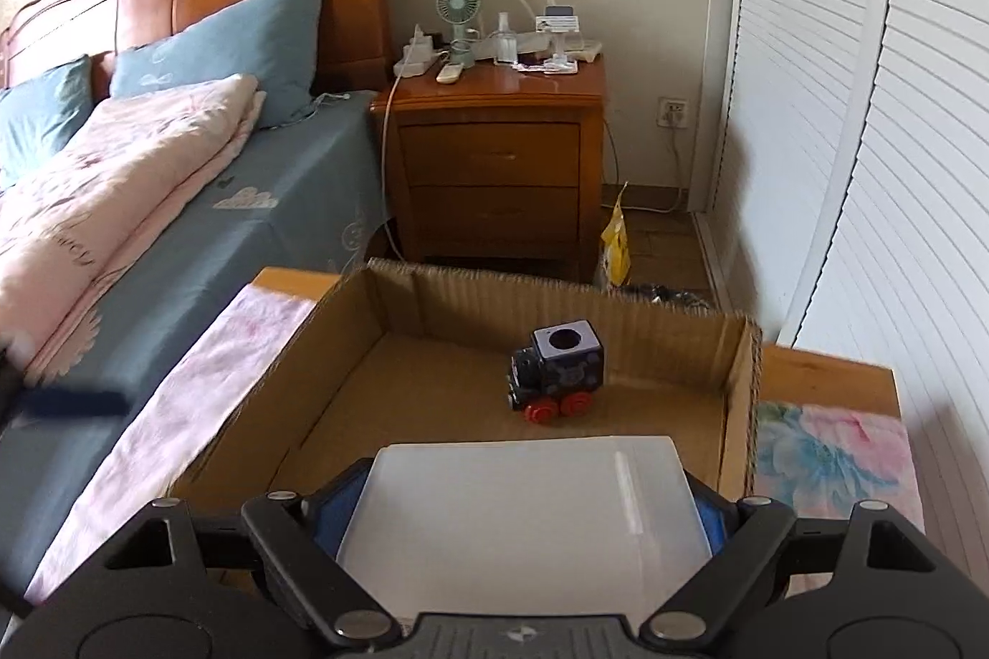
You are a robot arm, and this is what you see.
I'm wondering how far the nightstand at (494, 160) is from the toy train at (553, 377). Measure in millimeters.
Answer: Roughly 872 mm
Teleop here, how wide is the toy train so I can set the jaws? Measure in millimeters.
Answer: Roughly 53 mm
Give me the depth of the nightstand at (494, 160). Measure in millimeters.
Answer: Roughly 1060 mm
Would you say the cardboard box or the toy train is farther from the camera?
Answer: The cardboard box
